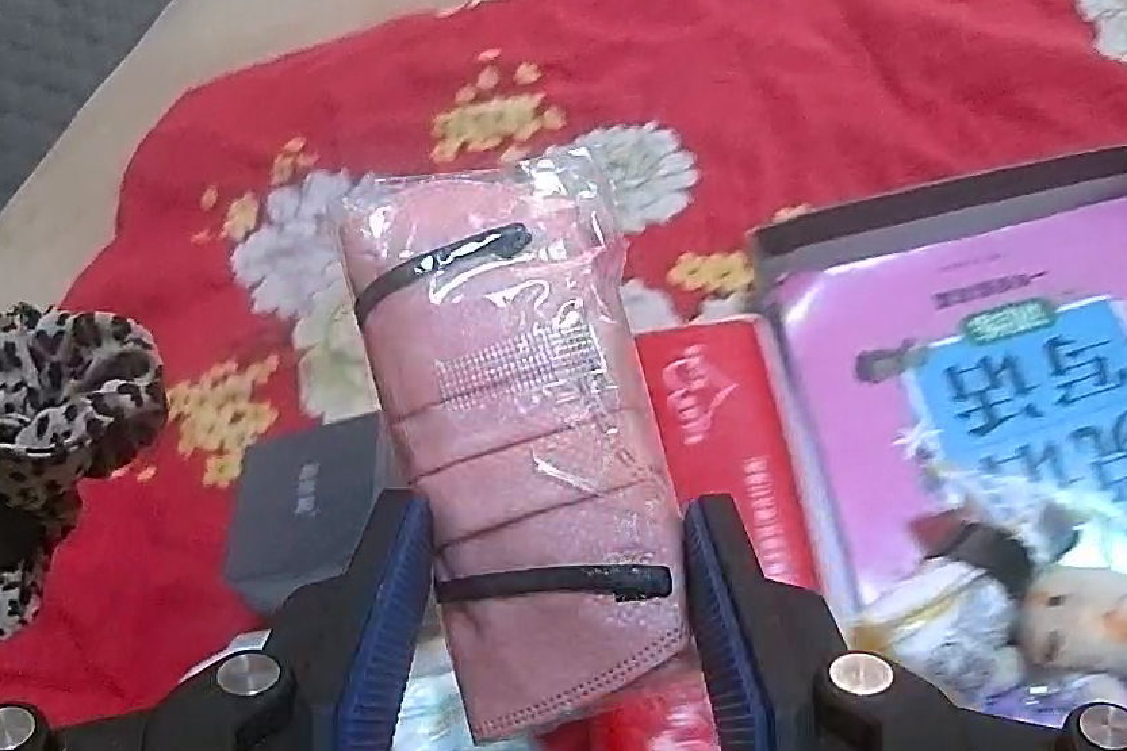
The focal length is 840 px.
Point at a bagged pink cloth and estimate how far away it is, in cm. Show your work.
Pixel: (486, 279)
Edge pixels: (404, 468), (648, 408)
Size in the image = sqrt((648 - 404)^2 + (468 - 408)^2) = 251 px
Actual size ≈ 3.9 cm
Distance from the camera = focal length * actual size / size in the image = 840 * 3.9 / 251 = 13.1 cm
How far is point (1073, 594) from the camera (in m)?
0.228
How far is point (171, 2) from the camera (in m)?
1.136
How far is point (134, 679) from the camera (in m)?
0.347
